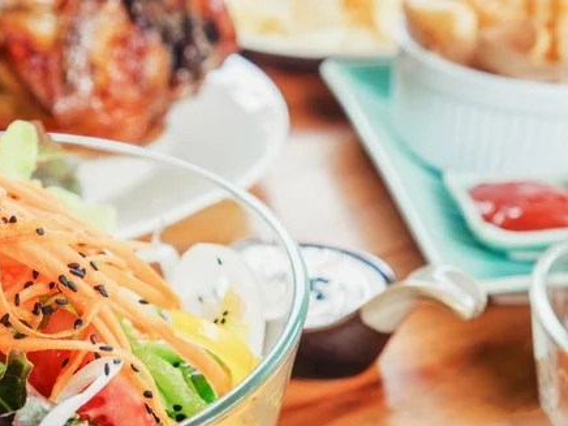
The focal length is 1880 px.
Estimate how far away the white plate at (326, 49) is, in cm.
106.1
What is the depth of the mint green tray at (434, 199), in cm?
93.7
